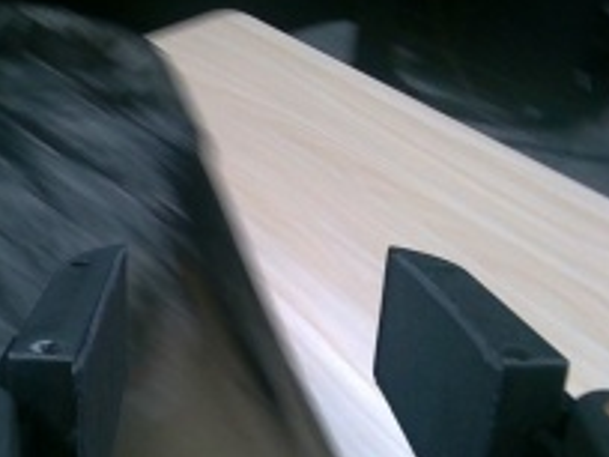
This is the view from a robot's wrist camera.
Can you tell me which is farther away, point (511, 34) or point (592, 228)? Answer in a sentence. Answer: Point (511, 34) is the farther one.
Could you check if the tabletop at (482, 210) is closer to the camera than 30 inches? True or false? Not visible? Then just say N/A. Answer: True
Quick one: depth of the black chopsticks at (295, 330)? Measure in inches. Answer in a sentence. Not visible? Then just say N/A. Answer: N/A
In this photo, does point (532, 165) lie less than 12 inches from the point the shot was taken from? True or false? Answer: False
